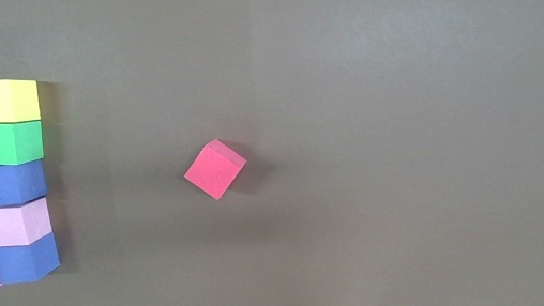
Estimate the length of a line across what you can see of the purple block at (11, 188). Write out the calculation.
Actual size: about 5.8 cm
Endpoints: (9, 166), (13, 205)
Size in pixels = sqrt((13 - 9)^2 + (205 - 166)^2) = 39 px
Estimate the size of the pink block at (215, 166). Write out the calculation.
Actual size: about 7.2 cm
Endpoints: (201, 187), (229, 148)
Size in pixels = sqrt((229 - 201)^2 + (187 - 148)^2) = 48 px
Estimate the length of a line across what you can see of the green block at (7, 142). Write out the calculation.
Actual size: about 5.9 cm
Endpoints: (7, 123), (8, 164)
Size in pixels = sqrt((8 - 7)^2 + (164 - 123)^2) = 41 px
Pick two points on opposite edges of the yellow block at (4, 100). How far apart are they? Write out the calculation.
Actual size: about 6.1 cm
Endpoints: (4, 79), (4, 122)
Size in pixels = 122 - 79 = 43 px
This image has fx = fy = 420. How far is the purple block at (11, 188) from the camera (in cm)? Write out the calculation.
Distance = focal length * actual size / size in pixels = 420 * 5.8 / 39 = 62.5 cm
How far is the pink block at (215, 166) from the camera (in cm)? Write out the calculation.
Distance = focal length * actual size / size in pixels = 420 * 7.2 / 48 = 63.0 cm
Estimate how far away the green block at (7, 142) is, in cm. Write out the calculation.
Distance = focal length * actual size / size in pixels = 420 * 5.9 / 41 = 60.4 cm
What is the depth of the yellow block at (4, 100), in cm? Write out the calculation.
Distance = focal length * actual size / size in pixels = 420 * 6.1 / 43 = 59.6 cm
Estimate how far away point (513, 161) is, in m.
0.65
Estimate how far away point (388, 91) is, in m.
0.63
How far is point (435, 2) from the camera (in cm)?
60.8
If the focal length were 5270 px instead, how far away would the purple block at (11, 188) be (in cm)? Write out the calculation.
Distance = focal length * actual size / size in pixels = 5270 * 5.8 / 39 = 783.7 cm
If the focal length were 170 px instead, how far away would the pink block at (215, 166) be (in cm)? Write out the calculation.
Distance = focal length * actual size / size in pixels = 170 * 7.2 / 48 = 25.5 cm
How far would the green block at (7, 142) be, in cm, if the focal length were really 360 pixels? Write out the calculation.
Distance = focal length * actual size / size in pixels = 360 * 5.9 / 41 = 51.8 cm
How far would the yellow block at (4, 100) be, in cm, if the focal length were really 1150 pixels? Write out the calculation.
Distance = focal length * actual size / size in pixels = 1150 * 6.1 / 43 = 163.1 cm
